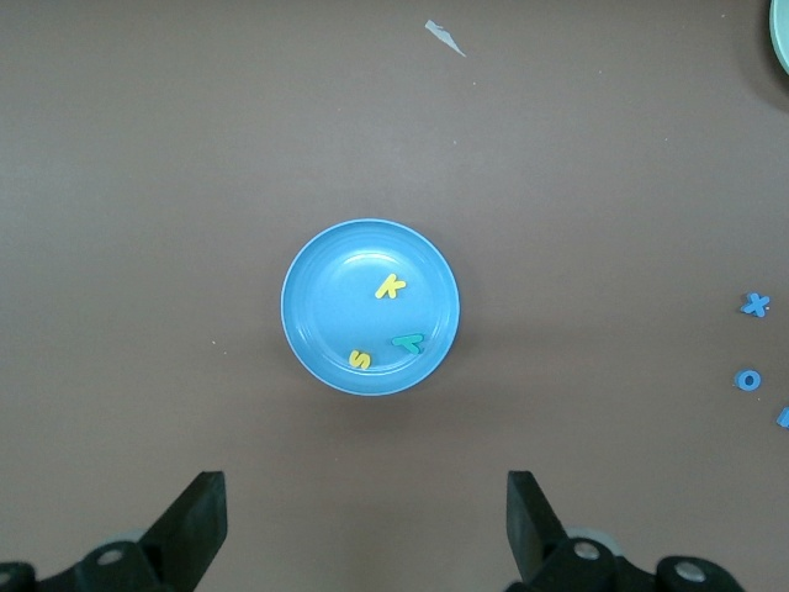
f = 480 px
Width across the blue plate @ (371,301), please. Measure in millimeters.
196 millimeters
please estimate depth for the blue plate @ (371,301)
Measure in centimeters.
54.5 centimeters
